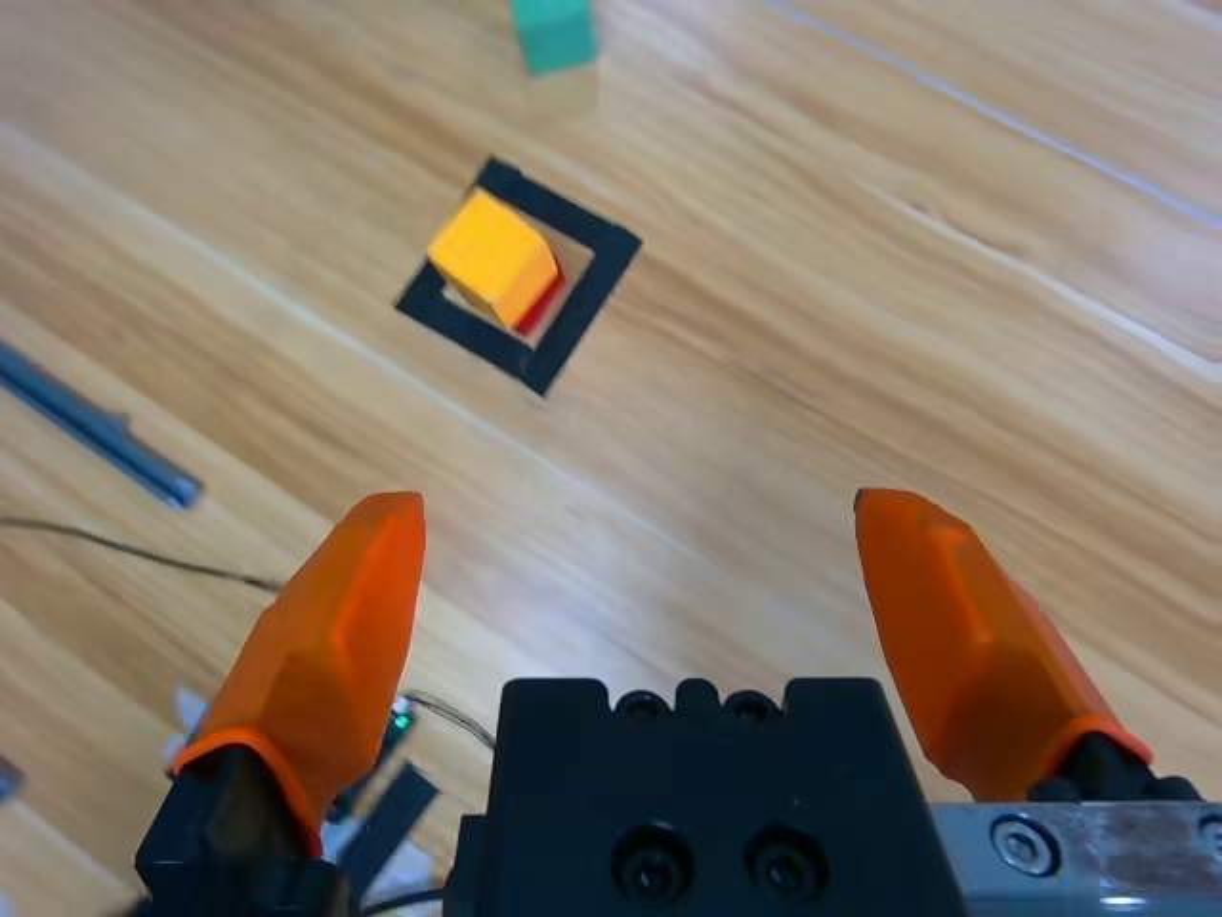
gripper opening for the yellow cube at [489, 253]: 5.5 centimetres
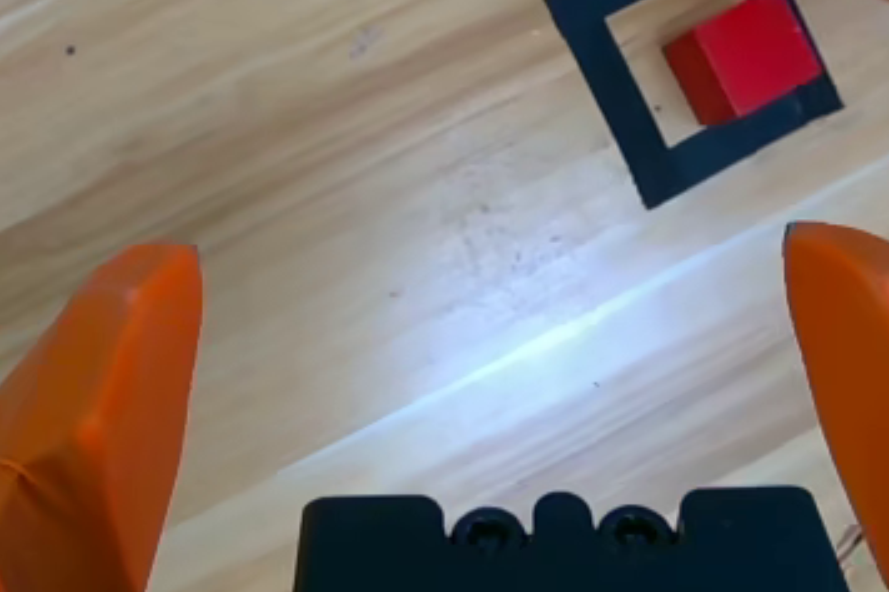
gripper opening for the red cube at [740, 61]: 5.2 centimetres
